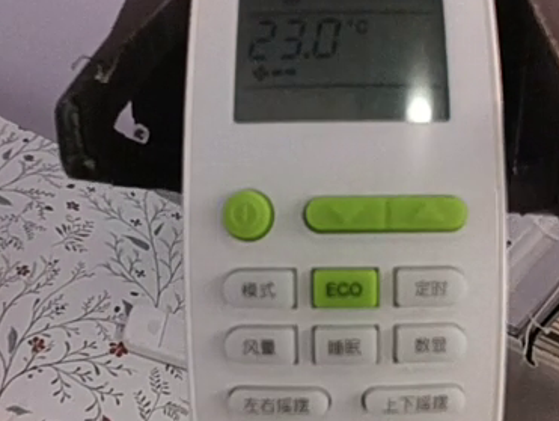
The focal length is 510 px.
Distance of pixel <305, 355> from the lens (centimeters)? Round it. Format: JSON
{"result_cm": 8}

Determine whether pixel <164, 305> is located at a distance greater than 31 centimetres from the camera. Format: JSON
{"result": true}

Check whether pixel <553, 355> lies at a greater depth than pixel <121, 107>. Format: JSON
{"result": true}

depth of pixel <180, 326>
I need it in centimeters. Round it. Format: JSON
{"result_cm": 49}

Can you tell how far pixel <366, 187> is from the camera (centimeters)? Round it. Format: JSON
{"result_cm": 8}

